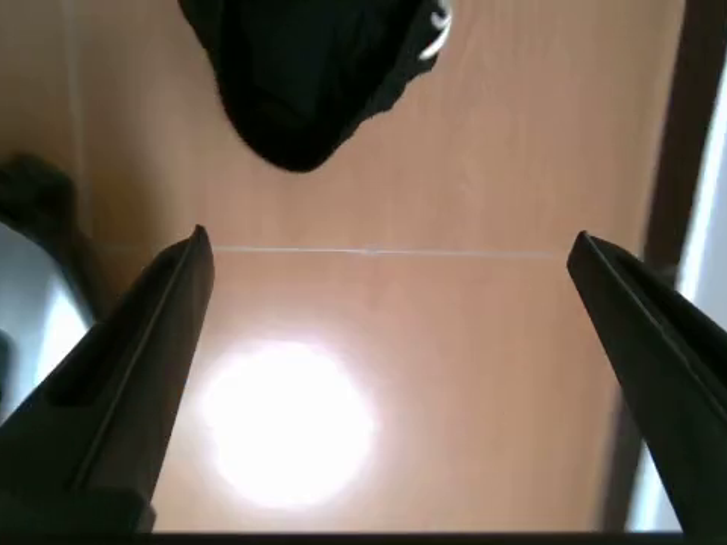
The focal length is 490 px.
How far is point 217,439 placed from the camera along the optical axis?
0.772 metres

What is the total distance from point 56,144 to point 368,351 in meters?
0.524

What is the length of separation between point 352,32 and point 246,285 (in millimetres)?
452

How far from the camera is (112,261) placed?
69.9cm

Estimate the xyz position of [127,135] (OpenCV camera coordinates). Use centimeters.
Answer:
(-31.7, -18.5, 66.3)

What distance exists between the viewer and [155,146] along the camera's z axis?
26.34 inches

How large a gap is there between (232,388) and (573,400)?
547 millimetres

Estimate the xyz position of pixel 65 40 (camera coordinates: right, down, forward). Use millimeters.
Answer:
(-384, -300, 630)

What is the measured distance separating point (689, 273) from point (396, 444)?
50.1 centimetres

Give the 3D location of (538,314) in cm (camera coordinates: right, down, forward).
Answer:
(27.2, 6.4, 77.5)

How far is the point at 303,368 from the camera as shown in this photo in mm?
760

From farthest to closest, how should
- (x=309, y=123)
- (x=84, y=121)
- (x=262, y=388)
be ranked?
(x=262, y=388), (x=84, y=121), (x=309, y=123)

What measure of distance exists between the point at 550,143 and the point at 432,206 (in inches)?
7.56

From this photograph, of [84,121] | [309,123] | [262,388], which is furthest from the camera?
[262,388]

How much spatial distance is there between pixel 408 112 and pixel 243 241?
294 mm

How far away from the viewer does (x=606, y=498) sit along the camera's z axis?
84.6 centimetres

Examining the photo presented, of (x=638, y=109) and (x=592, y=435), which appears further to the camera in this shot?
(x=592, y=435)

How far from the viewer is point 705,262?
2.253 ft

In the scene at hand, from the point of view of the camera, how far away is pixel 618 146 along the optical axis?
0.726 m

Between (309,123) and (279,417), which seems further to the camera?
(279,417)

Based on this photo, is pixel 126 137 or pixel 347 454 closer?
pixel 126 137

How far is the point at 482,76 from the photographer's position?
68.5 centimetres

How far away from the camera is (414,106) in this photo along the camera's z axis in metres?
0.686
